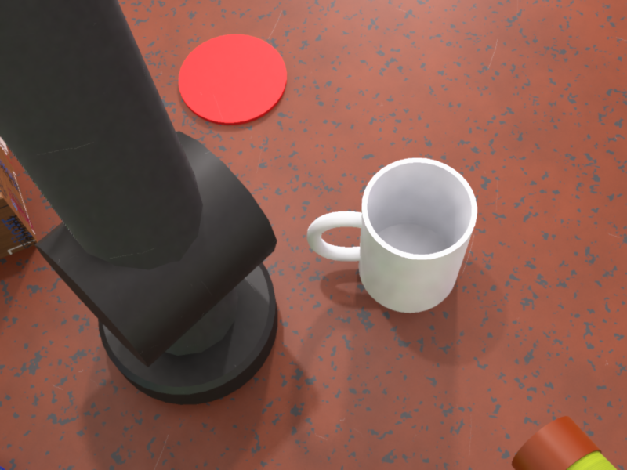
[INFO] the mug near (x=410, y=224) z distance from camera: 616 mm
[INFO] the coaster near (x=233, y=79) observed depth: 679 mm
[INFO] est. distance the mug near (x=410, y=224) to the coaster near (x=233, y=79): 195 mm
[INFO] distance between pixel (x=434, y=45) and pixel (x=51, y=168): 424 mm
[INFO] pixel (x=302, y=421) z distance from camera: 558 mm
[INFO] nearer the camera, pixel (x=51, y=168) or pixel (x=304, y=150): pixel (x=51, y=168)
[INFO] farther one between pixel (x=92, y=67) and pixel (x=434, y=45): pixel (x=434, y=45)
